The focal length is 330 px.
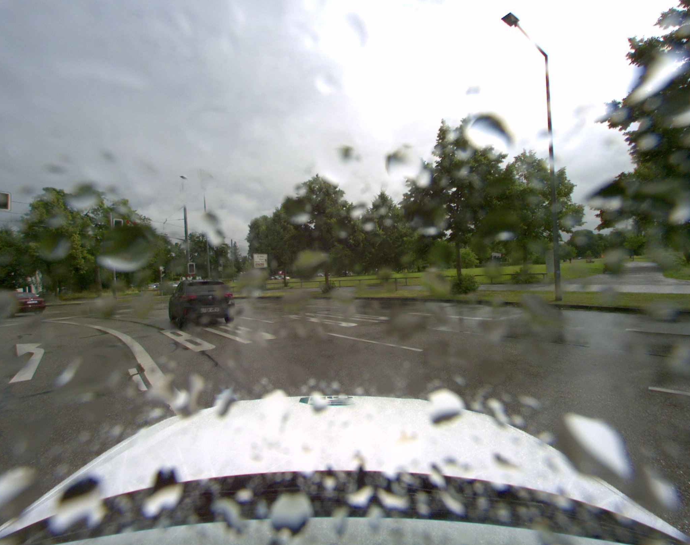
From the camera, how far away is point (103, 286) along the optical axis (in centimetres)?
4865

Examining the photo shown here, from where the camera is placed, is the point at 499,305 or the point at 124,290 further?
the point at 124,290

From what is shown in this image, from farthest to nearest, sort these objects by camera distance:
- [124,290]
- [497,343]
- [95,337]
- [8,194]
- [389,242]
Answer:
[124,290], [389,242], [8,194], [95,337], [497,343]

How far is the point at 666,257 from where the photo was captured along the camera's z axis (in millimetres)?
37826

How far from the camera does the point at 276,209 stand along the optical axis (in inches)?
1433

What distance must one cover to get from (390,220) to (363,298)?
12090 millimetres

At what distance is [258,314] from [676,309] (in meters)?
12.2

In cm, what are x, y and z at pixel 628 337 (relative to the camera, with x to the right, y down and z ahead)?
(562, 129, 699)

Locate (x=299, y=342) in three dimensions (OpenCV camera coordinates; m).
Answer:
(-1.05, 1.55, 7.27)

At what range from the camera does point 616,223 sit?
12.5 meters

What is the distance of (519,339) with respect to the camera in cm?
733

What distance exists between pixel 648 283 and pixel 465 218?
31.6ft

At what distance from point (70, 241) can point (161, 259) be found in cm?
2190

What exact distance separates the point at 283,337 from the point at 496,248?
22.7m

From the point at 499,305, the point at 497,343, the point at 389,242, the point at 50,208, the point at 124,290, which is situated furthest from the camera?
the point at 124,290

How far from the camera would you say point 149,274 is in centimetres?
5002

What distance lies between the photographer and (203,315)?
964 centimetres

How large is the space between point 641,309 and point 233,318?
40.7ft

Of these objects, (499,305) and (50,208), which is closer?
(499,305)

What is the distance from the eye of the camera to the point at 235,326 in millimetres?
10103

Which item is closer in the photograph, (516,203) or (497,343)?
(497,343)

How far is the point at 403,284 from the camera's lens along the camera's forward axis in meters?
28.3

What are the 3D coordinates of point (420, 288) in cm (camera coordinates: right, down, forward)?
(541, 112, 2427)
